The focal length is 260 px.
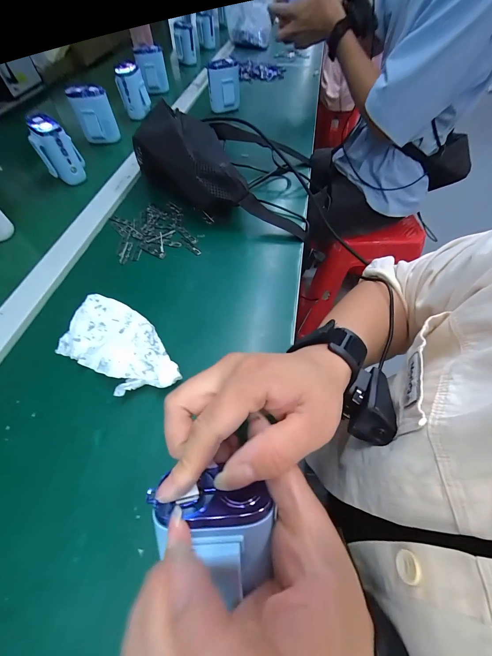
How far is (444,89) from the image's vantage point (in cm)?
48.9

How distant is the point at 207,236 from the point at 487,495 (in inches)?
14.69

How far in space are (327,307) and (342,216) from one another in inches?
12.94

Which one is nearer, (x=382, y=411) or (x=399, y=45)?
(x=382, y=411)

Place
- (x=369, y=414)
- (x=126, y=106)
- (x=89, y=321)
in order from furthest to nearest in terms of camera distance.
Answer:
(x=126, y=106) → (x=89, y=321) → (x=369, y=414)

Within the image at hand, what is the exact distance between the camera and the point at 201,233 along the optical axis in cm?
38.1

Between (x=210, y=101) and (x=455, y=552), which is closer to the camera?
(x=455, y=552)

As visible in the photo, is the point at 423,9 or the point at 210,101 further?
the point at 210,101

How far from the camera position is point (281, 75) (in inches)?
28.68

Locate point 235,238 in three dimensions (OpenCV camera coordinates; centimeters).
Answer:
(-1.5, -12.8, 37.7)

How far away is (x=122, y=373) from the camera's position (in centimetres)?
25.0

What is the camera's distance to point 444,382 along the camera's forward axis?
0.171 meters

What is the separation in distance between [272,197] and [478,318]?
373mm

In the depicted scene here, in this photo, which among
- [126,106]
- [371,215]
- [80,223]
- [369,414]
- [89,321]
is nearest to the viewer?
[369,414]

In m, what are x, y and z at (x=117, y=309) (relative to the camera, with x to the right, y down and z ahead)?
(-0.145, -0.021, 0.298)

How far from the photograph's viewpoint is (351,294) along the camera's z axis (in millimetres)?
315

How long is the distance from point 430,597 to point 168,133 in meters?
0.519

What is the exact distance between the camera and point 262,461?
13.3 centimetres

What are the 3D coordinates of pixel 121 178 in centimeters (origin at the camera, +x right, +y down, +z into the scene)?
(-21.3, -25.7, 45.2)

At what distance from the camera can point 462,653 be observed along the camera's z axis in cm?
11.7

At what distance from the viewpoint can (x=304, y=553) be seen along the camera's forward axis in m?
0.116

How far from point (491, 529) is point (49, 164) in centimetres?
65.9

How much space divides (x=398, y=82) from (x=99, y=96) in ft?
1.765
